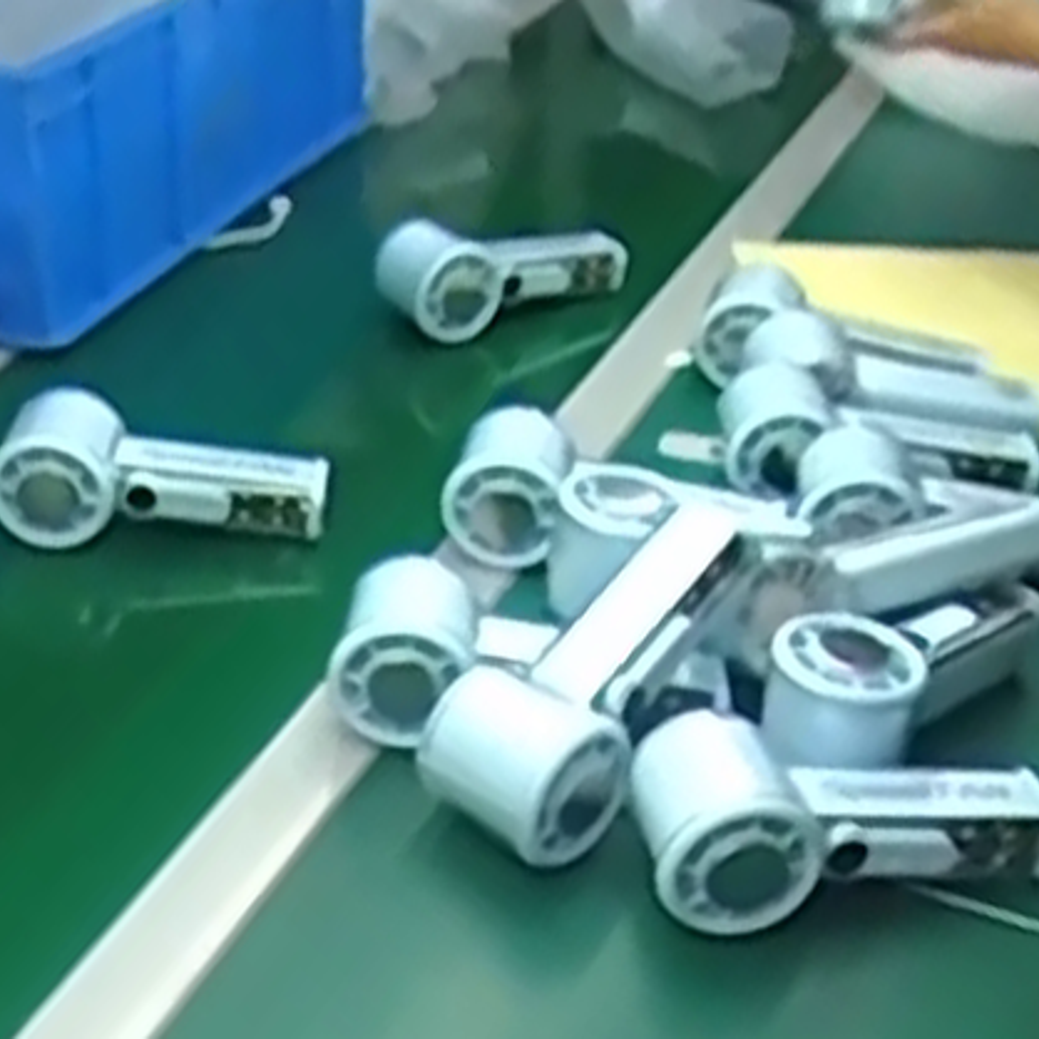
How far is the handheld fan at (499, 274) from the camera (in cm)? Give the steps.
Edge pixels: (373, 269), (621, 287)
Actual span ≈ 14.9 cm
Span in the image = √((621 − 373)² + (287 − 269)²) = 249 px
Focal length ≈ 1790 px
Distance = focal length × actual span / span in the image = 1790 × 14.9 / 249 = 107.1 cm
